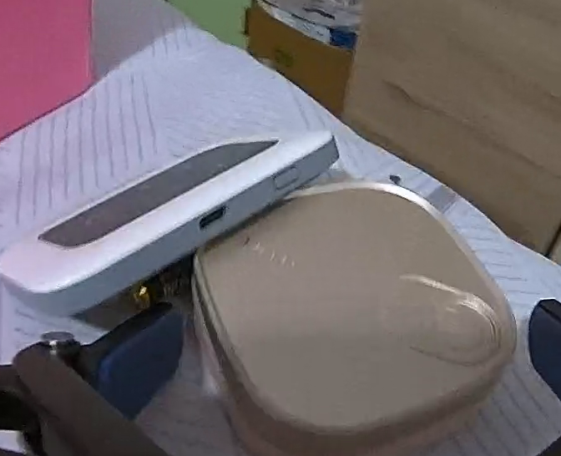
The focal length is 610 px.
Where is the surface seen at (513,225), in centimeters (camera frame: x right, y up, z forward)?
(39.3, 0.1, 100.3)

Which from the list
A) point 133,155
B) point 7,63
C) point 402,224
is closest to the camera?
point 402,224

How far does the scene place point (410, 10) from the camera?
0.94m

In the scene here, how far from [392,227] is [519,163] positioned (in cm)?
85.1

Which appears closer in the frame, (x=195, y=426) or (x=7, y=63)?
(x=195, y=426)

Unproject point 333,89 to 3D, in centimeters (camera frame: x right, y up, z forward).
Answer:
(11.1, 29.3, 129.8)

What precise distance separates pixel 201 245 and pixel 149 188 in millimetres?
29

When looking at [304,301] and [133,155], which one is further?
[133,155]

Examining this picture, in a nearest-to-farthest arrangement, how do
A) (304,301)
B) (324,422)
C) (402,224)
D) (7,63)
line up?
(324,422) → (304,301) → (402,224) → (7,63)

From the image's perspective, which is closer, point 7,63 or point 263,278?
point 263,278

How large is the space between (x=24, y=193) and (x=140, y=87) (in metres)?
0.07

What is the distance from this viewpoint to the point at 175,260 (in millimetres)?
145

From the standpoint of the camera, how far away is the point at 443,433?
141 millimetres

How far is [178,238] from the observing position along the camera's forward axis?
0.471 feet

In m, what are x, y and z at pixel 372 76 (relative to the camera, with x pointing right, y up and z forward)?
(0.159, 0.264, 1.057)

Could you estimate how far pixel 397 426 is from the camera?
0.419ft

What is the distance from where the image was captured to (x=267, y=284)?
5.78 inches

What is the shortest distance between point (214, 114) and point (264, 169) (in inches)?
3.47

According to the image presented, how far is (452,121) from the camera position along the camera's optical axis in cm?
98.8

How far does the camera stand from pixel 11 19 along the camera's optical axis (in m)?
0.18

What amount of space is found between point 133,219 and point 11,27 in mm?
91

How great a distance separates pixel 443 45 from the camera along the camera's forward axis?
0.93m
